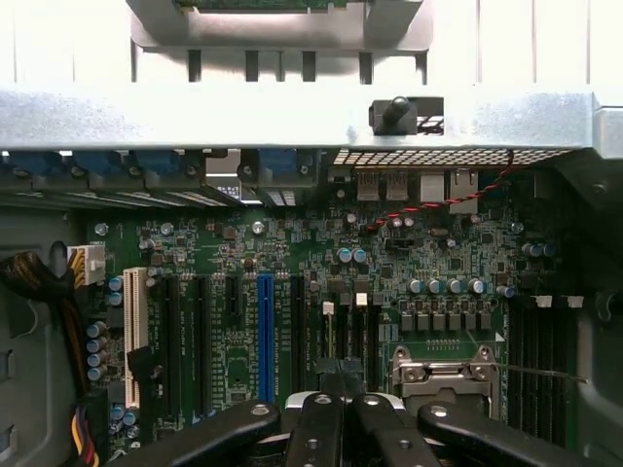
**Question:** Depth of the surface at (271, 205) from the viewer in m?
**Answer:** 0.243 m

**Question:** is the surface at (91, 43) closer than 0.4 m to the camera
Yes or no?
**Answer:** yes

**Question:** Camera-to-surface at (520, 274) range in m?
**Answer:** 0.255 m

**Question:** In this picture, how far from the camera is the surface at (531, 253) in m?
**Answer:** 0.248 m

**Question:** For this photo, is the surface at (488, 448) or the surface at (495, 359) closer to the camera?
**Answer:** the surface at (488, 448)

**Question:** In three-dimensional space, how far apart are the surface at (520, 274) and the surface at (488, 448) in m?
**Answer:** 0.204 m

